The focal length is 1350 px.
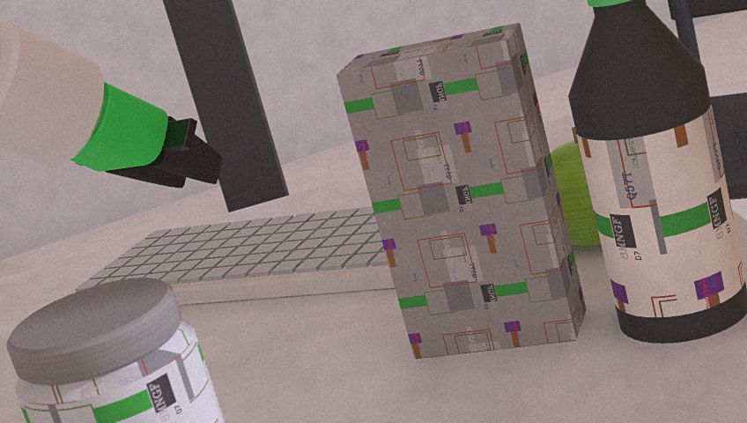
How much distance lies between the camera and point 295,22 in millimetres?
4343

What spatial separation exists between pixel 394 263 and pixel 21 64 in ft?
0.754

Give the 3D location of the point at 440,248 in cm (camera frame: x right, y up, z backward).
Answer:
(3.6, -2.0, -72.8)

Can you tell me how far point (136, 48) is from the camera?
421.2 centimetres

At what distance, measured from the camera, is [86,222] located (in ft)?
14.053

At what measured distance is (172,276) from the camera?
37.85 inches

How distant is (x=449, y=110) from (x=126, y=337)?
260 millimetres

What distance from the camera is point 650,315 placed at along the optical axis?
27.29 inches

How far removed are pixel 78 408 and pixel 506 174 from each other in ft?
0.944

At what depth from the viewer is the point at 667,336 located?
69.3 centimetres

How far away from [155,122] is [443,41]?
18.8cm

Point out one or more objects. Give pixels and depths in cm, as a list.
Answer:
- jar [112,359]: 49.4 cm

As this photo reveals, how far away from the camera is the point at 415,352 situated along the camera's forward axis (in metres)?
0.756

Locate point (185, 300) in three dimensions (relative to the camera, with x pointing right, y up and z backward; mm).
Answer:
(-131, -62, -942)

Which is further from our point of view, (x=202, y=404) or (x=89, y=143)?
(x=89, y=143)

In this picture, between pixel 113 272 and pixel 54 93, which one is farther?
pixel 113 272

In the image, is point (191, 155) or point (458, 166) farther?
point (191, 155)

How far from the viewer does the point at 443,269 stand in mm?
732
